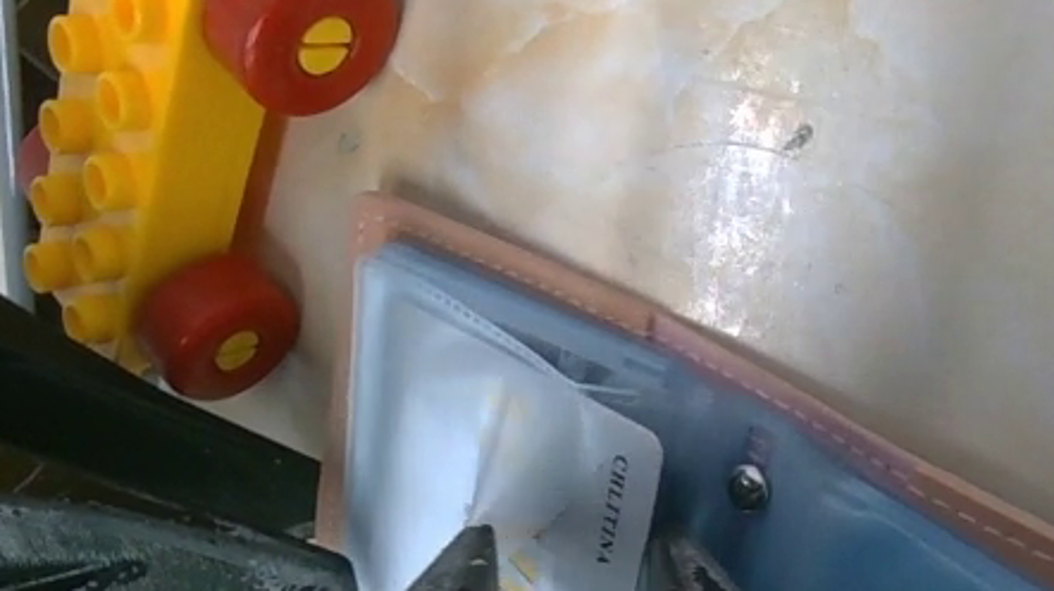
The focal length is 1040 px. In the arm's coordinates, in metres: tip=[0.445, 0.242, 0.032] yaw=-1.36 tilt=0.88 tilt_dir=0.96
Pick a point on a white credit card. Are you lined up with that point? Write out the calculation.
White credit card: pixel (575, 542)
Spot straight below the gripper: (584, 540)
Gap right in the image ≈ -0.002 m
Gap up in the image ≈ -0.001 m
Image right, in the arm's axes = (cos(yaw), sin(yaw)) = (cos(-1.36), sin(-1.36)) = (0.209, -0.978)
Image up, in the arm's axes = (-sin(yaw), cos(yaw)) = (0.978, 0.209)
Move = gap right · image right + gap up · image up = -0.002 · (0.209, -0.978) + (-0.001) · (0.978, 0.209) = (-0.001, 0.002) m
New position = tip + move = (0.445, 0.242) + (-0.001, 0.002) = (0.444, 0.244) m
Length of the move = √((-0.001)² + 0.002²) = 0.002 m
Lined up (within 0.02 m)? 0.002 < 0.02, so yes
